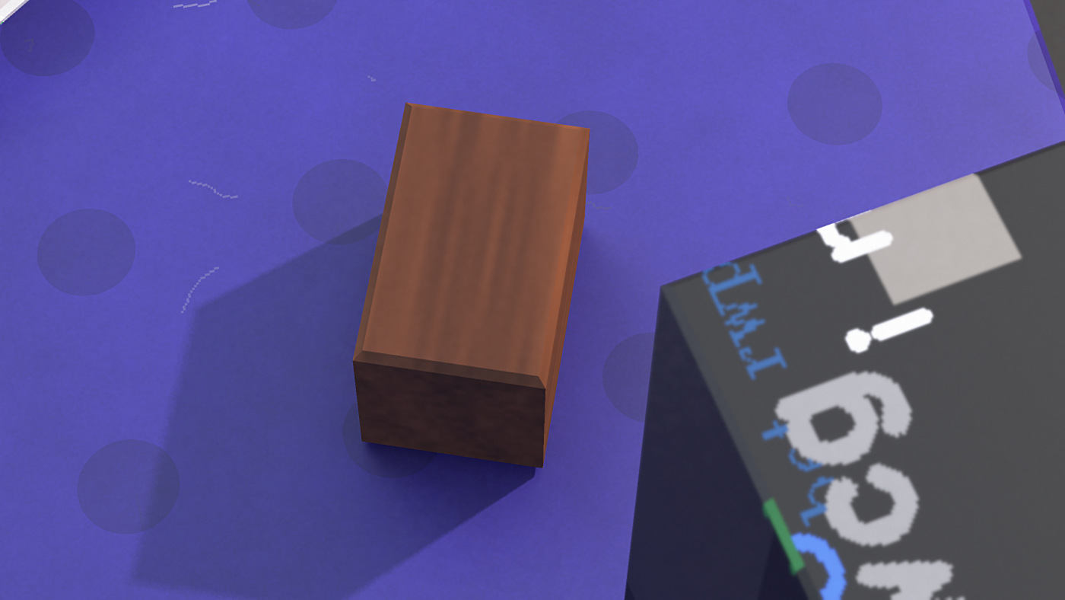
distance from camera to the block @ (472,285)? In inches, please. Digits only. 18.6
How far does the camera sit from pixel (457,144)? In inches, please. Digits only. 19.1
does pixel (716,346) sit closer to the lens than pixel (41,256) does Yes.
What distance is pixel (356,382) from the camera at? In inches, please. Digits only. 18.7
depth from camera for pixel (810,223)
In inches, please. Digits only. 20.5
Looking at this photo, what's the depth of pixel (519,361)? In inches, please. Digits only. 18.3
